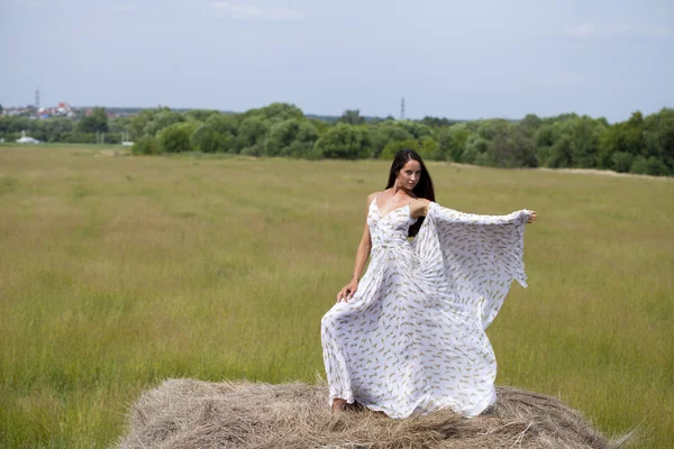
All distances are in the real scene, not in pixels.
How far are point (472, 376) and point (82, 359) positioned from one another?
14.3 ft

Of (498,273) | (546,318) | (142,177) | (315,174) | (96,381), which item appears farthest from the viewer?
(315,174)

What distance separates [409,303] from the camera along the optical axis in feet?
17.4

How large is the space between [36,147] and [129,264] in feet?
230

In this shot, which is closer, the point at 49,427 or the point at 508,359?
the point at 49,427

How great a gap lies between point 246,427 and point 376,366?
100cm

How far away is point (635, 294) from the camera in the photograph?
11.8m

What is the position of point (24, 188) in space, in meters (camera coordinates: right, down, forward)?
(-10.59, -1.24, 26.52)

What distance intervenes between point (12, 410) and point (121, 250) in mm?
8458

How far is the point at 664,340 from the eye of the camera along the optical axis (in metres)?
9.26

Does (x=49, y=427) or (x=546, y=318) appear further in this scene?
(x=546, y=318)

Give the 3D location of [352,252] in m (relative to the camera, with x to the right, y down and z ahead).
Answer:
(0.30, 0.55, 15.73)

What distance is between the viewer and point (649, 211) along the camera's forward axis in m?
24.1

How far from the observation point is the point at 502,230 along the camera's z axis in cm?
549

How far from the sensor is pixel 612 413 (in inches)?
265

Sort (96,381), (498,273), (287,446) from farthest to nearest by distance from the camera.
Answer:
(96,381) → (498,273) → (287,446)

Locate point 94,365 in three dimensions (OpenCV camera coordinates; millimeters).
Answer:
(-2397, 1396, 7758)

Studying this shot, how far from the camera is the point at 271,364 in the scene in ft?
25.6

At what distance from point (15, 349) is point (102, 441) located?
96.1 inches

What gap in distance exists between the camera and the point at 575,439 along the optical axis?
505 centimetres

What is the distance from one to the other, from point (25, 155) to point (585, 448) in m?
51.2

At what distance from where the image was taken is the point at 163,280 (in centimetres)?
1208

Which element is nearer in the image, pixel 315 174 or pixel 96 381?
pixel 96 381
